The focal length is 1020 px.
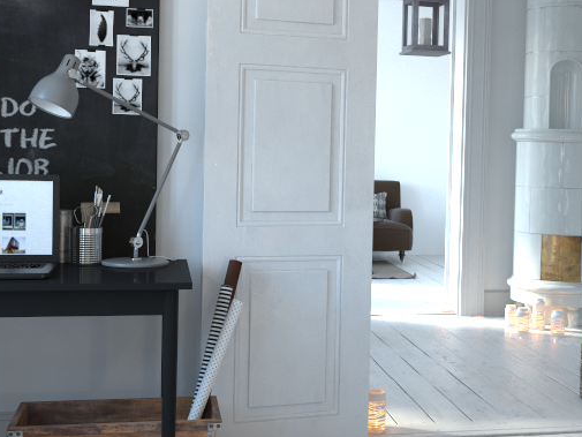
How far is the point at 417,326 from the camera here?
22.3 ft

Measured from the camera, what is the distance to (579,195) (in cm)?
670

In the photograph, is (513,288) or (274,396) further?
(513,288)

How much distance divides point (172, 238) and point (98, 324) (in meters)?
0.42

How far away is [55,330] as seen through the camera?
13.0ft

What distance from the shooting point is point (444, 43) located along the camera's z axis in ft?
17.9

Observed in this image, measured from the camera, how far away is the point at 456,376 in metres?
5.32

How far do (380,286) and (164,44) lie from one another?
203 inches

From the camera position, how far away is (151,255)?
392 centimetres

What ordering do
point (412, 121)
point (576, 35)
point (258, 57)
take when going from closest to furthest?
point (258, 57) < point (576, 35) < point (412, 121)

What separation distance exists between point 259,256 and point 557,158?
344 cm

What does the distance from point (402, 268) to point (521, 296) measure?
318cm

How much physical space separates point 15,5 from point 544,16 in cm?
407

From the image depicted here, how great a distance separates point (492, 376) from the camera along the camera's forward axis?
5328mm

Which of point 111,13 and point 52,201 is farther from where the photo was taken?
point 111,13

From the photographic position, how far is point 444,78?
36.8ft

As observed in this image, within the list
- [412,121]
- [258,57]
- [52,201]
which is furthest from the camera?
[412,121]

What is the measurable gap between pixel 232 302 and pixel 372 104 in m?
0.96

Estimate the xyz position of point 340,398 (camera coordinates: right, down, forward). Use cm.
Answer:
(20, 70, 402)

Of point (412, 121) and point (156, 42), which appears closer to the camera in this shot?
point (156, 42)

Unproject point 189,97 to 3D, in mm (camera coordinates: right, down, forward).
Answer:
(-383, -463, 3955)

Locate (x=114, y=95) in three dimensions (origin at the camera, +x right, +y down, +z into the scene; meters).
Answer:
(-0.65, -0.46, 3.86)

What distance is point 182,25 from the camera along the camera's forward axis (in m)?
3.93
